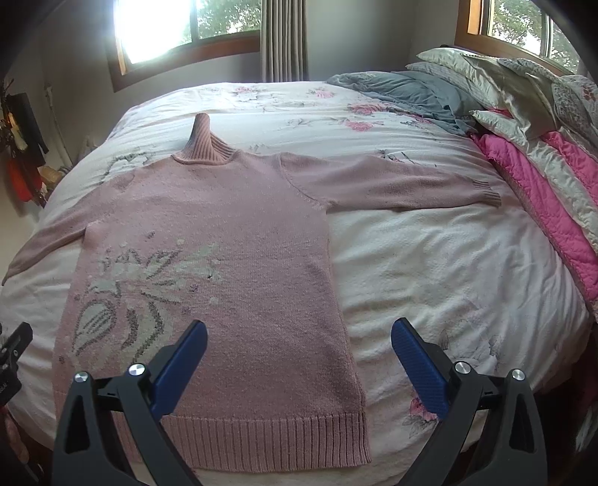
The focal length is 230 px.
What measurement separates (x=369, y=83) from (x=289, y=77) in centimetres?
85.7

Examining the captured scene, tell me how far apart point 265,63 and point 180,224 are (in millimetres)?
1688

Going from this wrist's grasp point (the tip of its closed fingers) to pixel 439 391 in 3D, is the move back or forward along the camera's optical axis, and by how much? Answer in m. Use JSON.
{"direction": "back", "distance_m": 0.067}

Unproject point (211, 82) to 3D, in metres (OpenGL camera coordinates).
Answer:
(-0.727, 1.418, -1.399)

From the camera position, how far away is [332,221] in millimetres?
360

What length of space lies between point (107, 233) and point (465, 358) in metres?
0.612

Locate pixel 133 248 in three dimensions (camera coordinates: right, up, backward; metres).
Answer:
(-0.256, 0.009, -0.287)

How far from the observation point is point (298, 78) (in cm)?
141.5

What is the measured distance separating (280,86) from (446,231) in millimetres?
1079

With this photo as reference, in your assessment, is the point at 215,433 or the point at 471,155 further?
the point at 471,155

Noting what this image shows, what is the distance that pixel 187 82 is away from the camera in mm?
1333

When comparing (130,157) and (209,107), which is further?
(209,107)

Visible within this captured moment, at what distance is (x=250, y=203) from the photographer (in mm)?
378

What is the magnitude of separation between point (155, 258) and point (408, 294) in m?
0.366

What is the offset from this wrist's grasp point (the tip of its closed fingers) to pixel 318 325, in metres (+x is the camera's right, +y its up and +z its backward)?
(0.022, -0.047, -0.130)

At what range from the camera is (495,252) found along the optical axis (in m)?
0.331

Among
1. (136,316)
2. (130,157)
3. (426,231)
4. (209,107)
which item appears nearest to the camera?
(136,316)

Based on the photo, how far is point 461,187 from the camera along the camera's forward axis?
1.412 feet

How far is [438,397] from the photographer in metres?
0.061

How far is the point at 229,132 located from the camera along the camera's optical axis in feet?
1.779

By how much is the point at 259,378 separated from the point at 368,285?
0.184 m

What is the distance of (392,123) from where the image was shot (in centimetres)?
57.3

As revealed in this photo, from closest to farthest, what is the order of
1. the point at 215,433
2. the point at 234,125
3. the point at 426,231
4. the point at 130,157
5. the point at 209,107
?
the point at 215,433, the point at 426,231, the point at 130,157, the point at 234,125, the point at 209,107

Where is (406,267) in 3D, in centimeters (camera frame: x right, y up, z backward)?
(16.0, -2.1, -31.6)

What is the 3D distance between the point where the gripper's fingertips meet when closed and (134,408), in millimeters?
100

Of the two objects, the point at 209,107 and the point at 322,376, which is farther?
the point at 209,107

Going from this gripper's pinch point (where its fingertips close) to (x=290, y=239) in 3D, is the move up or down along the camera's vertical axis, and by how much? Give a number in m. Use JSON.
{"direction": "up", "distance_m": 0.058}
